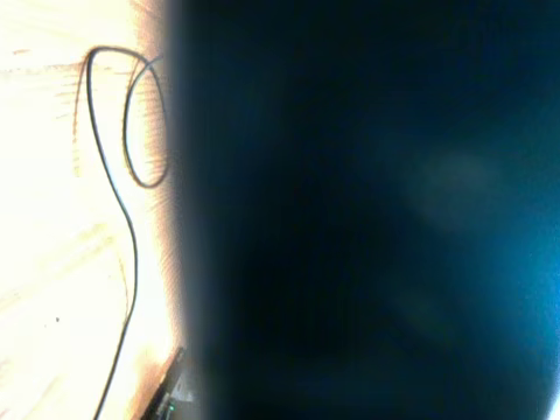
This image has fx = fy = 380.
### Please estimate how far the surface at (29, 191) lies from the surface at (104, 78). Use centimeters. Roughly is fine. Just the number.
17

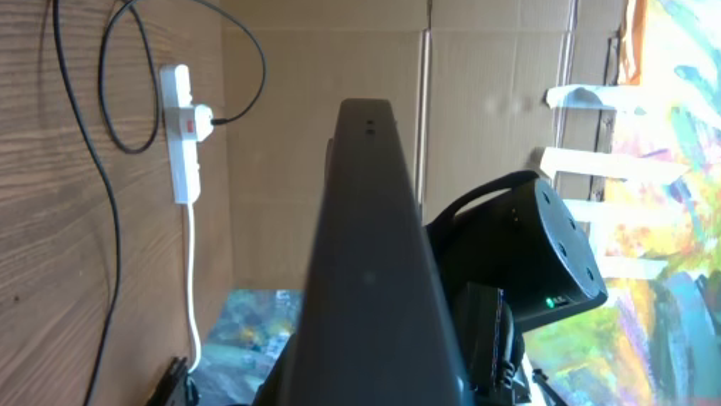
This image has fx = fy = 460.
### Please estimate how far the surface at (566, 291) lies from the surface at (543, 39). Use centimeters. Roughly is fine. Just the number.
94

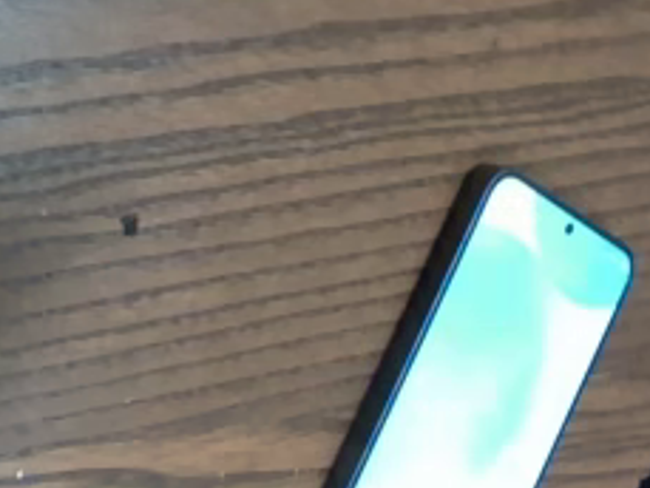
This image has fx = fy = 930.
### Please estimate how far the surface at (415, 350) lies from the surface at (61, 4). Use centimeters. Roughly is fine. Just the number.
13

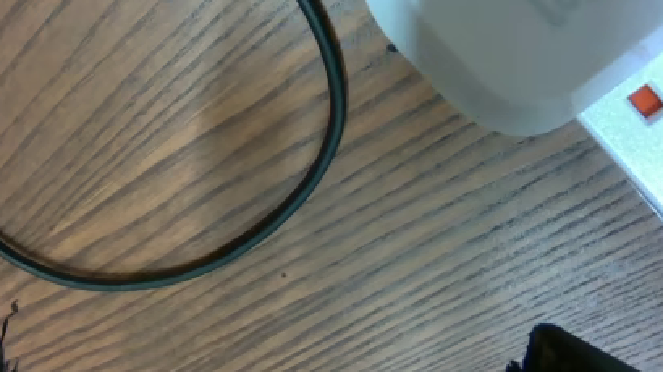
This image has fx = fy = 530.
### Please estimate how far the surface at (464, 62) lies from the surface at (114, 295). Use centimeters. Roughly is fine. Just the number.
16

